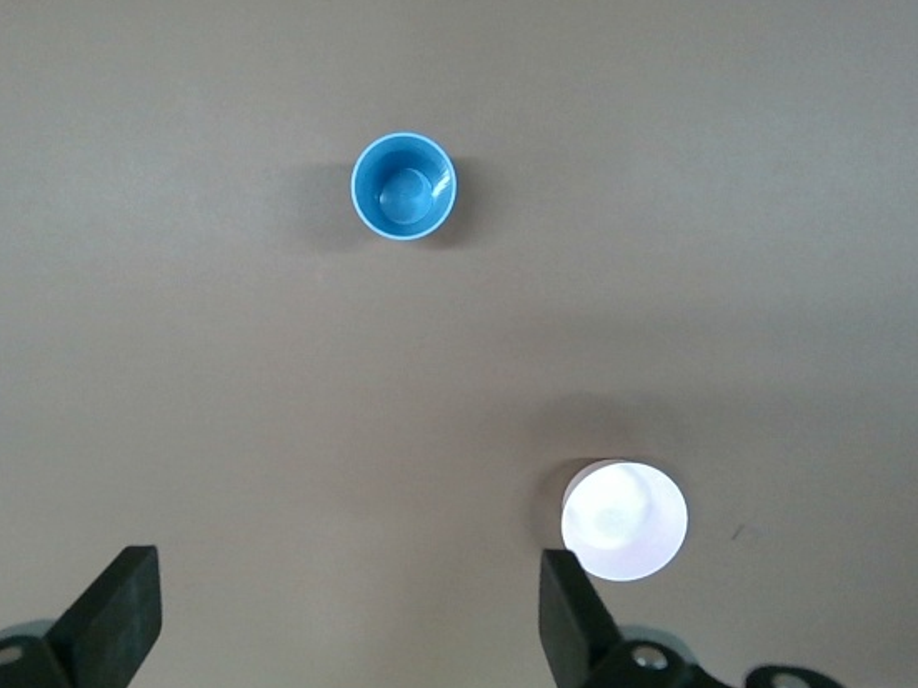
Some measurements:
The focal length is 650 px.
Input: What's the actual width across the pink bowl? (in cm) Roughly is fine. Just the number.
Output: 12
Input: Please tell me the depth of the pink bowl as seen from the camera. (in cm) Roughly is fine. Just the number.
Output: 65
